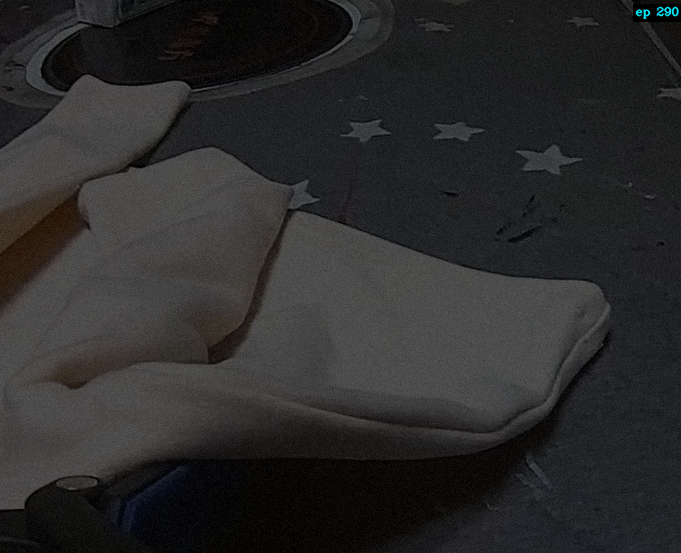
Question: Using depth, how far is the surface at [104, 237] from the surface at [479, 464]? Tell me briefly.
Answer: Around 16.9 cm, point to point.

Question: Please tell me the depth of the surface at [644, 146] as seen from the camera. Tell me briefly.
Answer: Roughly 36.0 cm.

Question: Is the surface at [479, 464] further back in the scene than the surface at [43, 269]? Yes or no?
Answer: No

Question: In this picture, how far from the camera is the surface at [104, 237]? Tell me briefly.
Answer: 28.9 cm, roughly.

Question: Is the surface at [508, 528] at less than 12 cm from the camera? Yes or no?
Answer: No

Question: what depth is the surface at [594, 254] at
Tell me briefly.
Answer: Looks like 28.8 cm.

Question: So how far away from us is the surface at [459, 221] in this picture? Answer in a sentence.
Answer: The depth is 31.2 cm.

